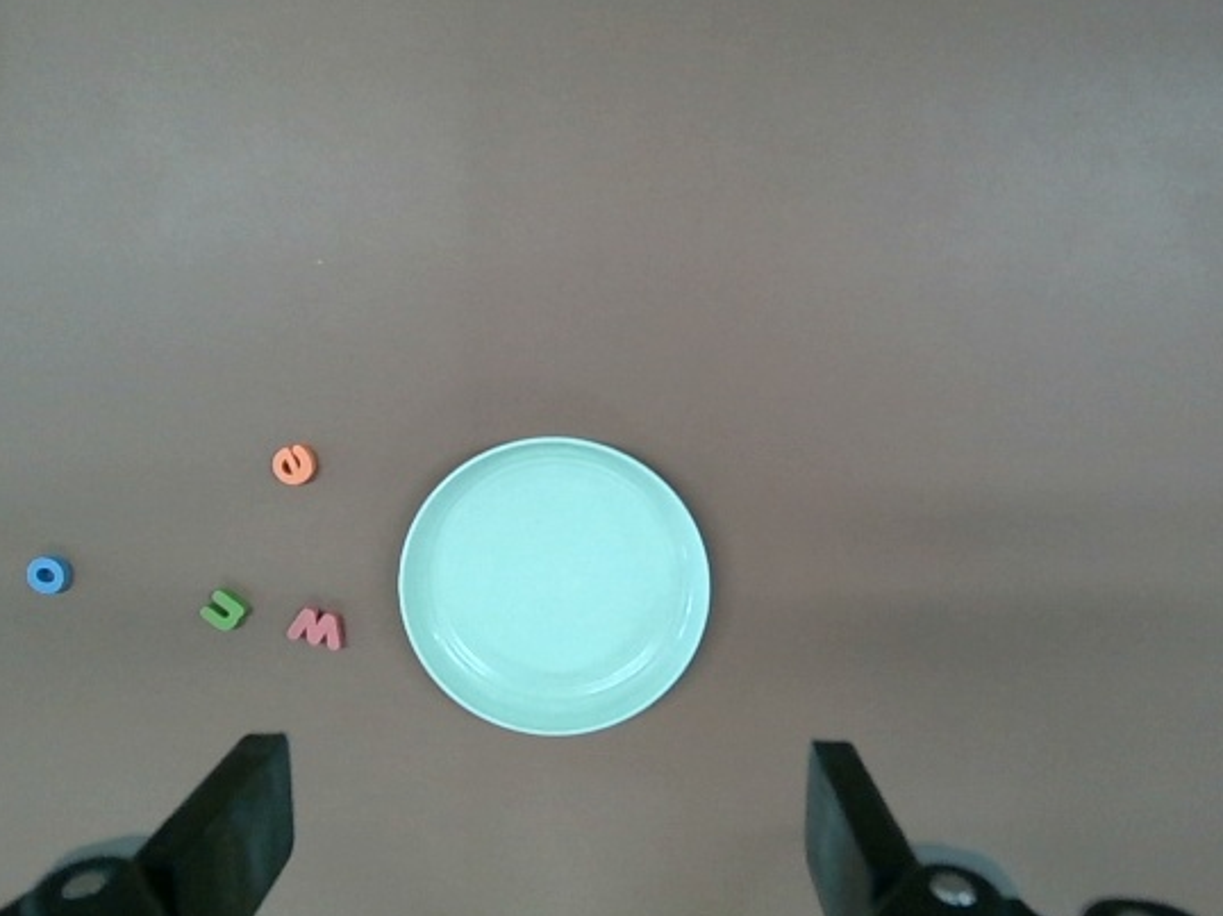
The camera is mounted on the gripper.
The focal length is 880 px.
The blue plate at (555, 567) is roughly 0.20m across.
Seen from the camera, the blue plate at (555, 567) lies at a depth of 0.58m.
